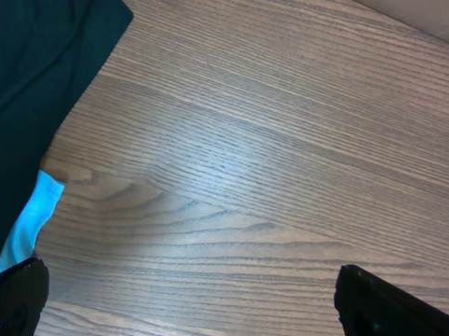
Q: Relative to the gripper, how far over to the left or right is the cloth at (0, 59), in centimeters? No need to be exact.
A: About 16 centimeters left, I think.
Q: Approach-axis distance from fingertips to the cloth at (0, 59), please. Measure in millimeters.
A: Around 189 millimeters to go.
